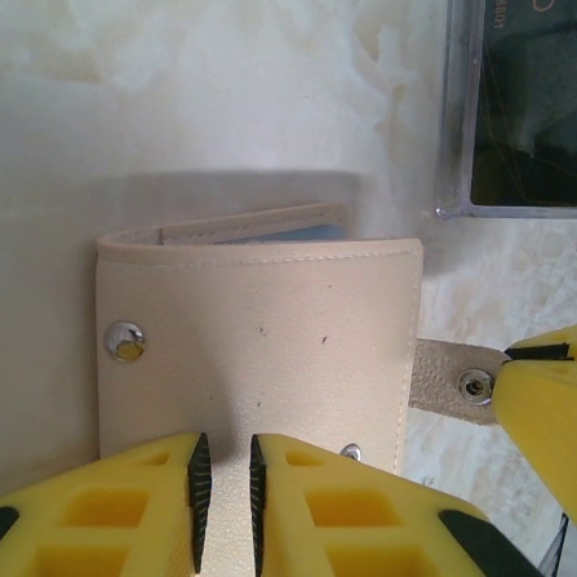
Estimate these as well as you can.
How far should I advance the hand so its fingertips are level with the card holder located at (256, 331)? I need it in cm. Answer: 0.9 centimetres
